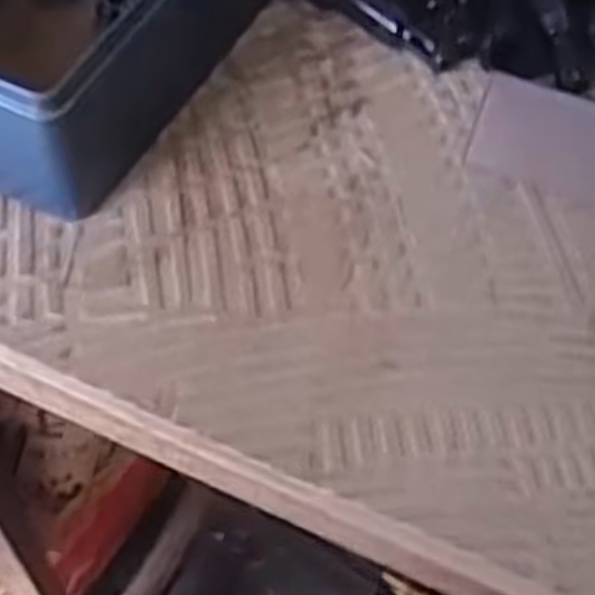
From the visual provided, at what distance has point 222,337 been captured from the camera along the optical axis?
0.37m

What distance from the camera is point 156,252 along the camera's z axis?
389mm

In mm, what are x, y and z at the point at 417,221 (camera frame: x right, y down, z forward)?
(43, -28, 397)

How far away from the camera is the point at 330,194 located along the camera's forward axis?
404 mm

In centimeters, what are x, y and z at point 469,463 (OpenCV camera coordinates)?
(5.3, 5.1, 34.5)

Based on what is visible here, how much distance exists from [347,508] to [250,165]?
13.8 cm

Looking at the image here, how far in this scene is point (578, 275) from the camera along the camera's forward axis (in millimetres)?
384

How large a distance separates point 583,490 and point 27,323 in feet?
0.61

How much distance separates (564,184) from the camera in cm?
40.3

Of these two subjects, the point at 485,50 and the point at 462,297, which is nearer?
the point at 462,297

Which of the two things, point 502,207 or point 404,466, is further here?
point 502,207

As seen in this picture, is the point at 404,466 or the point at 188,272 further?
the point at 188,272

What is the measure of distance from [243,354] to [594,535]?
122 millimetres

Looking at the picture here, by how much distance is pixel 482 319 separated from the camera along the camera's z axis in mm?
375

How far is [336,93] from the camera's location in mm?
433

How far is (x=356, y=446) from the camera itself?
1.140 ft

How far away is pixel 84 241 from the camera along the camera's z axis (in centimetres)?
39.2

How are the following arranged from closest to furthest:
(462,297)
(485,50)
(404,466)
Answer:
1. (404,466)
2. (462,297)
3. (485,50)

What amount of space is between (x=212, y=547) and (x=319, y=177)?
80.2cm

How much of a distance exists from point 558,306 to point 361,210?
78mm

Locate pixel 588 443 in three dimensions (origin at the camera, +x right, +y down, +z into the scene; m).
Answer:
(0.091, 0.045, 0.348)

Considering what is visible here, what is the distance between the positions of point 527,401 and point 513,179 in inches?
3.58

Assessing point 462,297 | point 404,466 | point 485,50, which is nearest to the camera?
point 404,466
